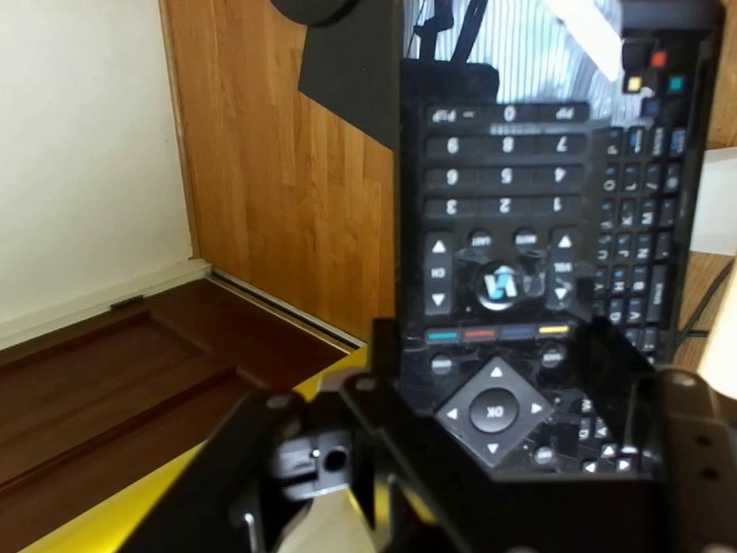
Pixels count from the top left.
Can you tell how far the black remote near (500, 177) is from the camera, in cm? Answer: 14.5
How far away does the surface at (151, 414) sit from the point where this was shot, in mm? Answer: 1396
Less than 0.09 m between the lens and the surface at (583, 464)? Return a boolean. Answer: false
